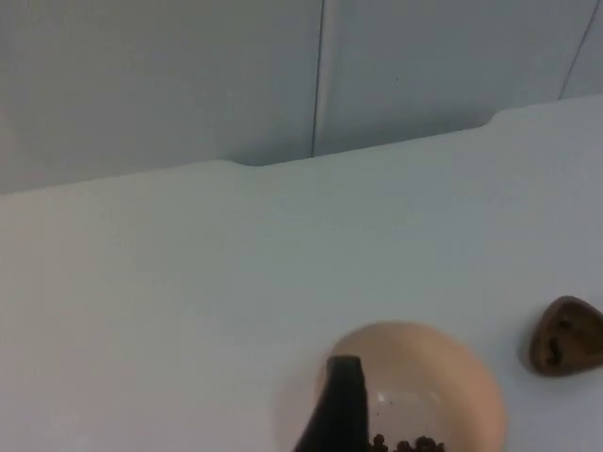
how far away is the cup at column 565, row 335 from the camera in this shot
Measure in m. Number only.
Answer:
0.568
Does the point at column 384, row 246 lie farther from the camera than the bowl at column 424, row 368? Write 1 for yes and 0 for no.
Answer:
1
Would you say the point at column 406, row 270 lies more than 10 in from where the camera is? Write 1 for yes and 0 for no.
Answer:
1
